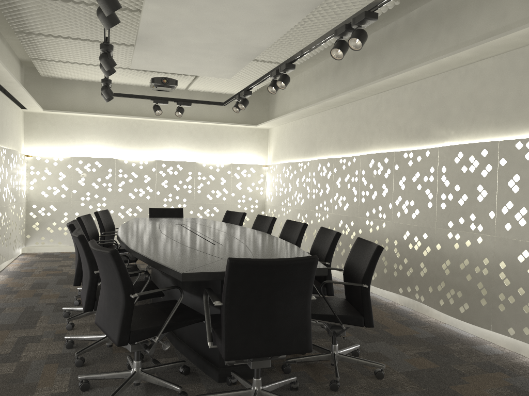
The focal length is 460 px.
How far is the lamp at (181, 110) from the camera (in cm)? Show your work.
Opposite edges: (176, 104), (191, 104)
True span ≈ 18.5 cm
Span in the image = 191 - 176 = 15 px
Depth = focal length × true span / span in the image = 460 × 18.5 / 15 = 567.3 cm
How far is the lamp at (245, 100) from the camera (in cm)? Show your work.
Opposite edges: (249, 90), (240, 109)
True span ≈ 22.9 cm
Span in the image = √((249 - 240)² + (109 - 90)²) = 21 px
Depth = focal length × true span / span in the image = 460 × 22.9 / 21 = 501.6 cm
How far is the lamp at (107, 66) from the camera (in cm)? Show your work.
Opposite edges: (101, 53), (112, 74)
True span ≈ 18.8 cm
Span in the image = √((112 - 101)² + (74 - 53)²) = 24 px
Depth = focal length × true span / span in the image = 460 × 18.8 / 24 = 360.3 cm
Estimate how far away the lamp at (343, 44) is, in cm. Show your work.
Opposite edges: (346, 23), (336, 60)
True span ≈ 23.9 cm
Span in the image = √((346 - 336)² + (60 - 23)²) = 38 px
Depth = focal length × true span / span in the image = 460 × 23.9 / 38 = 289.3 cm
